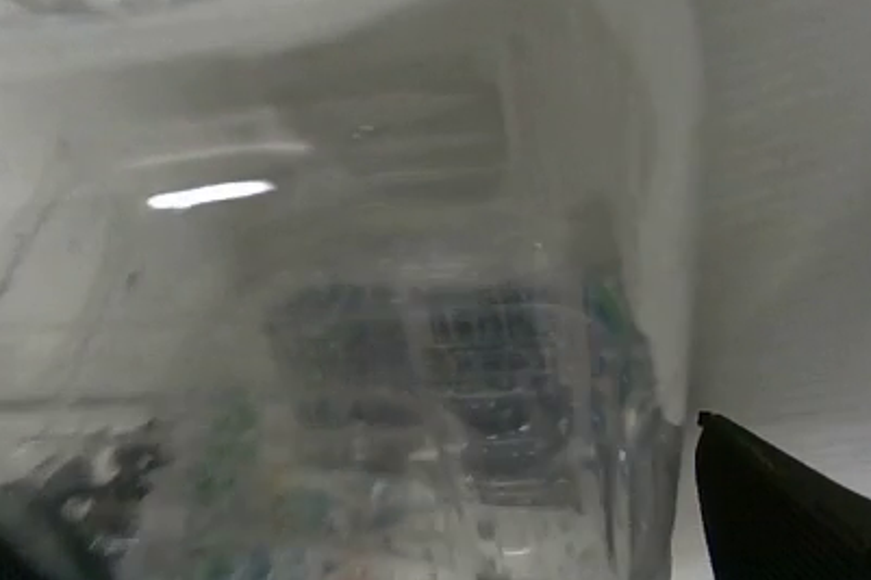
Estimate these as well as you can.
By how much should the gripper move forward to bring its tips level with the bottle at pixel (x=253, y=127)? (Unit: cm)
0.6 cm
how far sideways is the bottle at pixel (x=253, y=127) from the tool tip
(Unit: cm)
left by 2.2 cm
